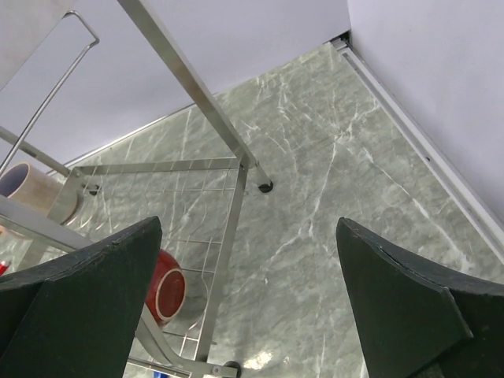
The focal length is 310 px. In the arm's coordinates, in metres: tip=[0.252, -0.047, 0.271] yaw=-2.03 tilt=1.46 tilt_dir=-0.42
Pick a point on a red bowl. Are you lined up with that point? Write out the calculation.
Red bowl: at (167, 289)
Spot straight below the gripper: (340, 320)
Offset right in the image ≈ -0.177 m
Offset up in the image ≈ 0.030 m
Image right, in the arm's axes = (cos(yaw), sin(yaw)) = (cos(-2.03), sin(-2.03)) = (-0.443, -0.896)
Image up, in the arm's axes = (-sin(yaw), cos(yaw)) = (0.896, -0.443)
Move = offset right × image right + offset up × image up = -0.177 × (-0.443, -0.896) + 0.030 × (0.896, -0.443) = (0.105, 0.145) m
Target = tip + move = (0.252, -0.047) + (0.105, 0.145) = (0.357, 0.098) m
Distance to move = √(0.105² + 0.145²) = 0.179 m
Lined up (within 0.02 m)? 0.179 ≥ 0.02, so no
